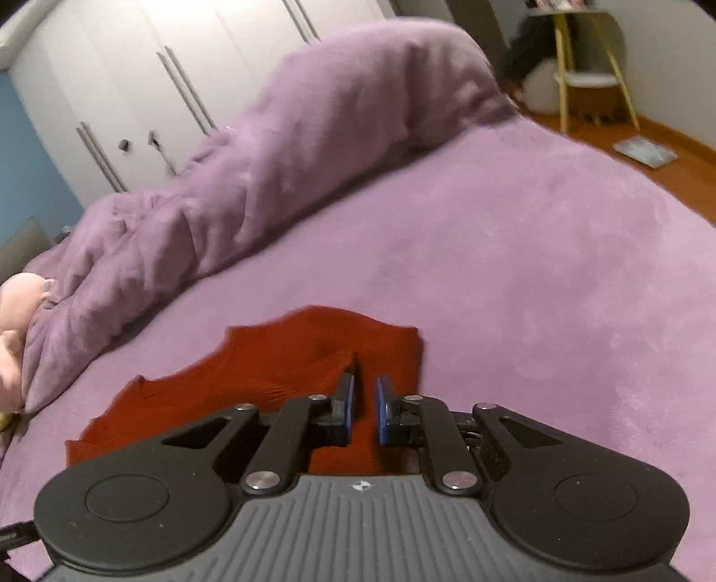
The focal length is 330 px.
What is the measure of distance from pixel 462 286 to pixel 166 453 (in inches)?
8.96

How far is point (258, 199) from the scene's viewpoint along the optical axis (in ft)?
1.451

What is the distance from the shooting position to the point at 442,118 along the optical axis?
0.428m

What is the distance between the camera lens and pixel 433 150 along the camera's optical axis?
0.451 meters

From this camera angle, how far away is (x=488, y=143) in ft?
1.309

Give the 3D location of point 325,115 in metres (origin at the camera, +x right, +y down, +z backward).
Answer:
(-0.049, -0.253, -0.396)

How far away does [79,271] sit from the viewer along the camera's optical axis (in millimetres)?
591

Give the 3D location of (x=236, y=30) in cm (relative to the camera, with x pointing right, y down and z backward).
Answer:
(-71.0, -154.0, -130.7)

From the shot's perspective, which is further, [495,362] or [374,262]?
[374,262]

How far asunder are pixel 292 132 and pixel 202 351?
306mm

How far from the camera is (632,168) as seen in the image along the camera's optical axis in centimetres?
25.3

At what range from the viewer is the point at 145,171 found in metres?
1.726

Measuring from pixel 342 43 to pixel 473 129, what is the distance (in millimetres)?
235

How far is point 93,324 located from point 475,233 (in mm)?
645

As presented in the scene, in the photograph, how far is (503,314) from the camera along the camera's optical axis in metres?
0.213

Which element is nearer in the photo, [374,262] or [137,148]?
[374,262]

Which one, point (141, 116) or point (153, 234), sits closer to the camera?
point (153, 234)
